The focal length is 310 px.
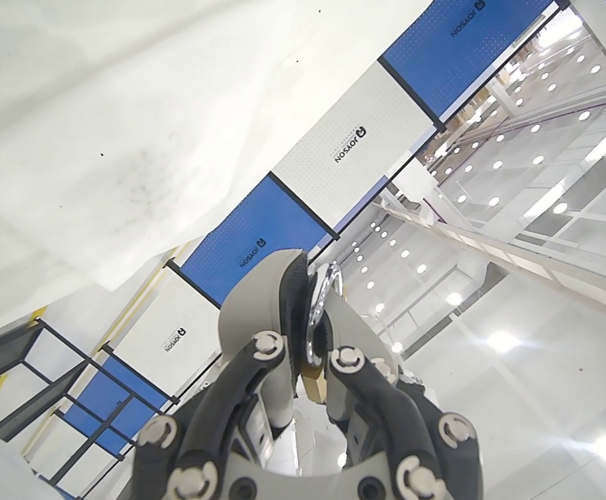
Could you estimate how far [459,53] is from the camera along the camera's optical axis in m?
2.672

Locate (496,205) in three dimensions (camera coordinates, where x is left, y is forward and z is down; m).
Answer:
(-6.287, 9.744, -1.473)

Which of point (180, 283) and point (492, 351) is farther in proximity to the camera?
point (492, 351)

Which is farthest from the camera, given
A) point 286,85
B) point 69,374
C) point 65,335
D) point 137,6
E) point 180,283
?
point 180,283

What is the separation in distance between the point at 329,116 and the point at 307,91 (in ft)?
9.007

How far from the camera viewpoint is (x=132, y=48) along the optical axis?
0.442 feet

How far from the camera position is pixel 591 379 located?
5.747 metres

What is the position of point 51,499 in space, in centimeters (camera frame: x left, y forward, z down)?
(31.3, 33.1, 30.5)

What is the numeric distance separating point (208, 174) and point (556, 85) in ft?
49.090

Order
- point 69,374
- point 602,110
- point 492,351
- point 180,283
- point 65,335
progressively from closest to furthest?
point 69,374
point 65,335
point 180,283
point 492,351
point 602,110

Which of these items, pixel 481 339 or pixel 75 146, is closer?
pixel 75 146

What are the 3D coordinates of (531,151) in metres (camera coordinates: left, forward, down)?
(-7.616, 9.937, -3.302)

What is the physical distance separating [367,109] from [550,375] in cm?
758.3

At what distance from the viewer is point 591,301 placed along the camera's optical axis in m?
6.442

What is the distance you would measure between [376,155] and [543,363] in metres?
7.292

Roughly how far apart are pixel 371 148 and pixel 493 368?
754.4 cm

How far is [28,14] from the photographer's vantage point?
0.091 metres

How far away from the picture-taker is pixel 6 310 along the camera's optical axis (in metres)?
0.217

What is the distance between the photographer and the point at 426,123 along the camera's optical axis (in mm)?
2830

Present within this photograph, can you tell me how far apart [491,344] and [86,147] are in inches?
386.65

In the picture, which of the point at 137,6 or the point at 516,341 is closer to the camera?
the point at 137,6

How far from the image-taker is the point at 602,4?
2125mm

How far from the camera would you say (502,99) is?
11317mm
